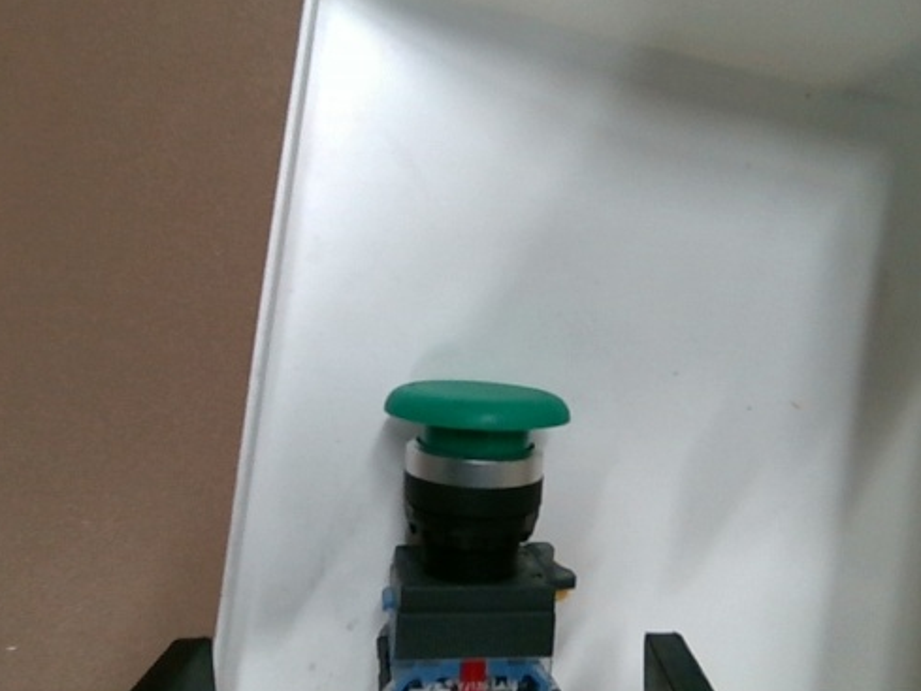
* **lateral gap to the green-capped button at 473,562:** 0.010 m right
